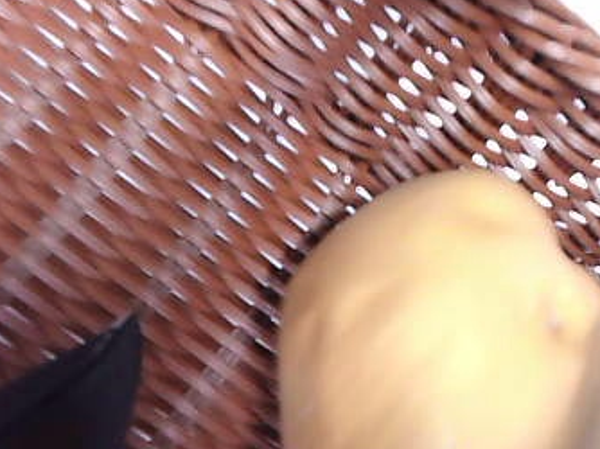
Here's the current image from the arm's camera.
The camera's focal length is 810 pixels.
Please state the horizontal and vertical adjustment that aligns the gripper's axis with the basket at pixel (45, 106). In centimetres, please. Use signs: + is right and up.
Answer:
[-8.1, 2.1]
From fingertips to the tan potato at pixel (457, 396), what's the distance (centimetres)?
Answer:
1.8
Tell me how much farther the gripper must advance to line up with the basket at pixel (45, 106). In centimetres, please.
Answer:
6.8
